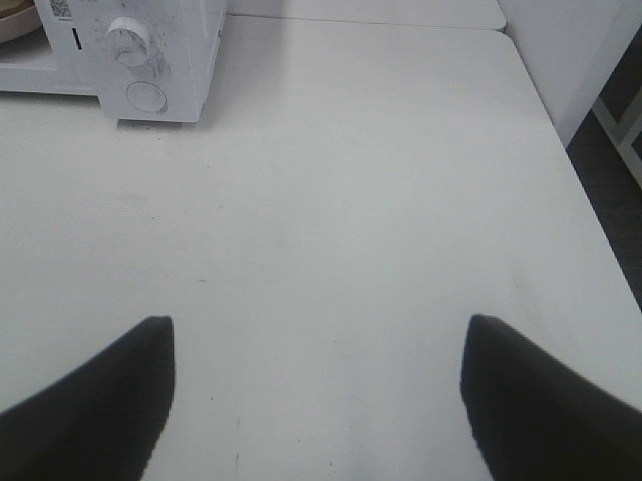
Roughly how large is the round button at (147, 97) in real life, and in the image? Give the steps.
Physical span ~ 3.6 cm
Edges: (127, 97), (166, 97)
Apparent span = 166 - 127 = 39 px
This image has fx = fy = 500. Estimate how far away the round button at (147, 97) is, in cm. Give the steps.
Distance = focal length * physical span / apparent span = 500 * 3.6 / 39 = 46.2 cm
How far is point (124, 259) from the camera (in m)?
0.421
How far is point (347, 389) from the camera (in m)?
0.363
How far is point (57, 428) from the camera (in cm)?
7.1
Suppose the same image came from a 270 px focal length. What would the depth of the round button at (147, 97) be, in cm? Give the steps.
Distance = focal length * physical span / apparent span = 270 * 3.6 / 39 = 24.9 cm
